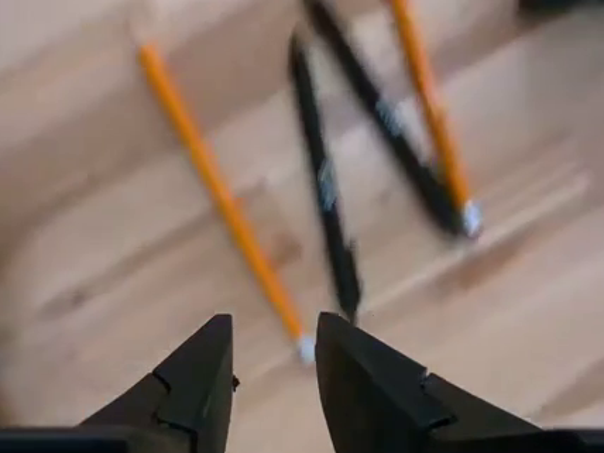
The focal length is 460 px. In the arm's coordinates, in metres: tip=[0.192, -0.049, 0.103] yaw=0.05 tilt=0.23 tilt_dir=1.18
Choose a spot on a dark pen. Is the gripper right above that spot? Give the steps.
Dark pen: at (342, 258)
Going straight down, the gripper lands at: (237, 261)
Error right in the picture: about 0.054 m
Error up in the picture: about 0.000 m
Picture right, in the arm's axes = (cos(yaw), sin(yaw)) = (cos(0.05), sin(0.05)) = (0.999, 0.050)
Picture up, in the arm's axes = (-sin(yaw), cos(yaw)) = (-0.050, 0.999)
Move = error right * picture right + error up * picture up = 0.054 * (0.999, 0.050) + 0.000 * (-0.050, 0.999) = (0.054, 0.003) m
New position = tip + move = (0.192, -0.049) + (0.054, 0.003) = (0.246, -0.046) m
Length of the move = sqrt(0.054^2 + 0.003^2) = 0.054 m
Lined up (within 0.02 m)? 0.054 >= 0.02, so no
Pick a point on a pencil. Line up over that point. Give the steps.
Pencil: at (150, 61)
Going straight down, the gripper lands at: (237, 261)
Error right in the picture: about -0.040 m
Error up in the picture: about 0.095 m
Picture right, in the arm's axes = (cos(yaw), sin(yaw)) = (cos(0.05), sin(0.05)) = (0.999, 0.050)
Picture up, in the arm's axes = (-sin(yaw), cos(yaw)) = (-0.050, 0.999)
Move = error right * picture right + error up * picture up = -0.040 * (0.999, 0.050) + 0.095 * (-0.050, 0.999) = (-0.045, 0.093) m
New position = tip + move = (0.192, -0.049) + (-0.045, 0.093) = (0.147, 0.044) m
Length of the move = sqrt((-0.045)^2 + 0.093^2) = 0.103 m
Lined up already (within 0.02 m)? 0.103 >= 0.02, so no
